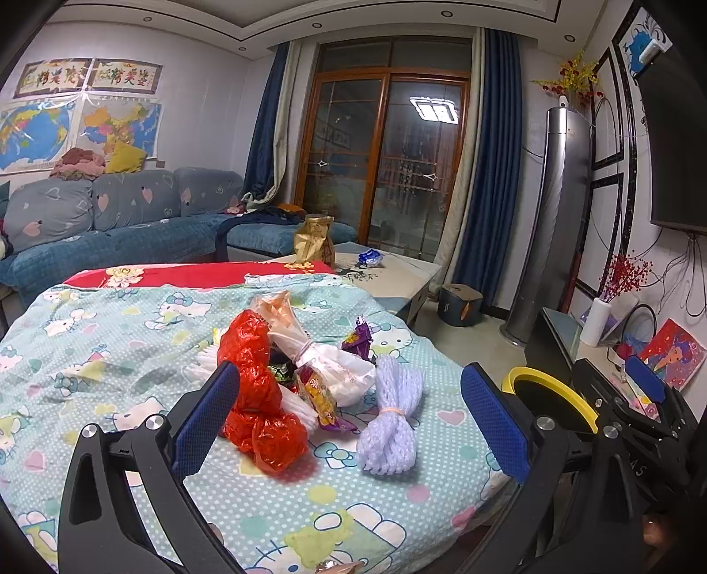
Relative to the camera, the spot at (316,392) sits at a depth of 237 millimetres.
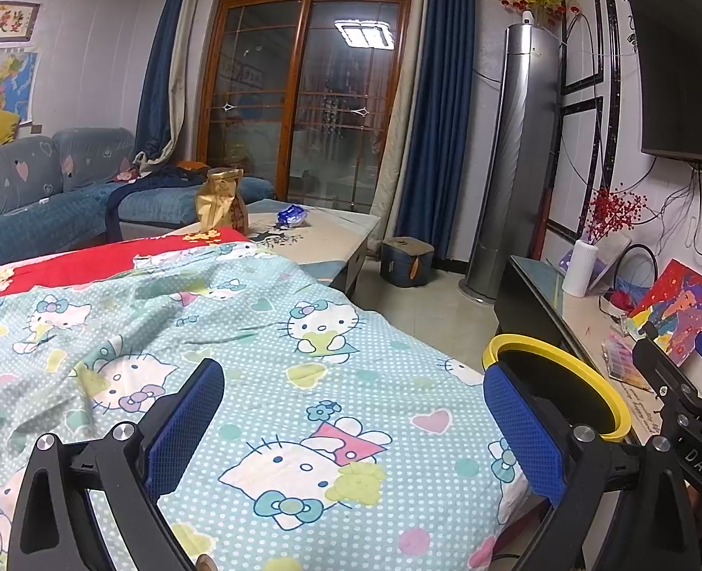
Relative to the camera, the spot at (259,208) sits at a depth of 1597 millimetres.
